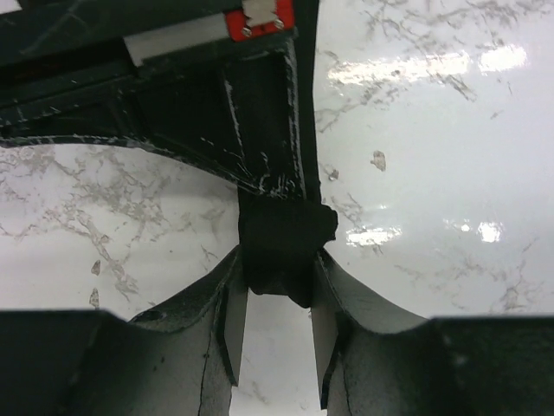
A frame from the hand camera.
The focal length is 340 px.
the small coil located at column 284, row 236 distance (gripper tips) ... 16 mm
